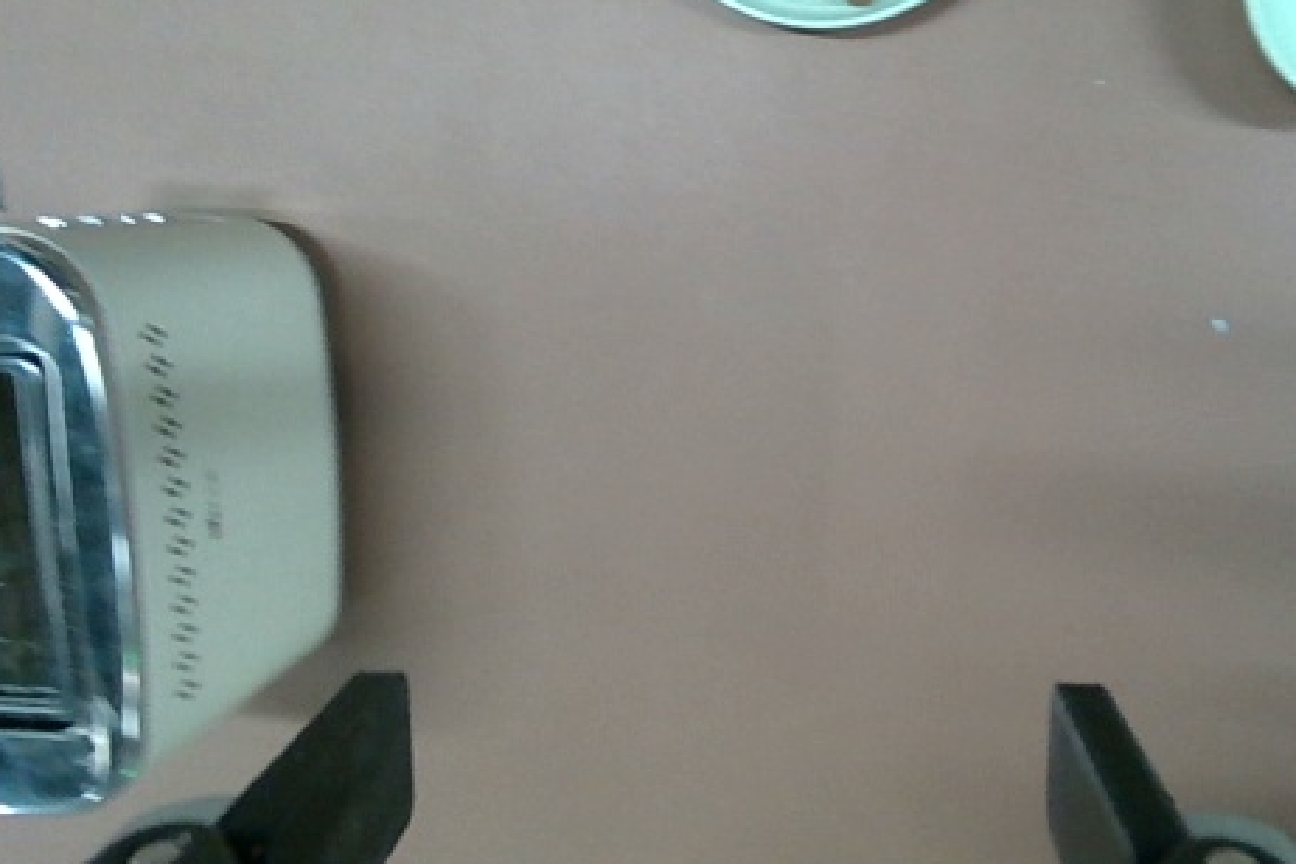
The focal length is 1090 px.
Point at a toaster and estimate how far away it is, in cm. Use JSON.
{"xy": [122, 500], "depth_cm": 44.3}
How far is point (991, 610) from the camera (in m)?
0.572
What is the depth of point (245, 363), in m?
0.522
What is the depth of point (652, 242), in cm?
57.1
